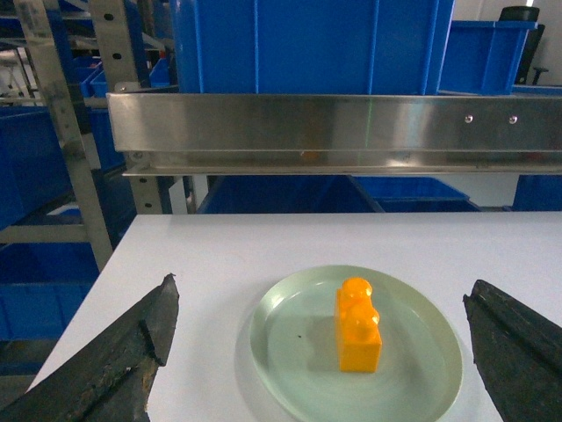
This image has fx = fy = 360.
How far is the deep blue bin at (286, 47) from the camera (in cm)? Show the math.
True size: about 30.6 cm
Edge pixels: (176, 47), (444, 47)
Size in pixels = 444 - 176 = 268 px
Distance from the camera = focal length * true size / size in pixels = 360 * 30.6 / 268 = 41.1 cm
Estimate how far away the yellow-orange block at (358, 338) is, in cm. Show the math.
True size: about 7.5 cm
Edge pixels: (353, 278), (361, 371)
Size in pixels = sqrt((361 - 353)^2 + (371 - 278)^2) = 93 px
Distance from the camera = focal length * true size / size in pixels = 360 * 7.5 / 93 = 29.0 cm
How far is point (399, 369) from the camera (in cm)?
29.3
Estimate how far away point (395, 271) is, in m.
0.415
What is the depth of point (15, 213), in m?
0.585
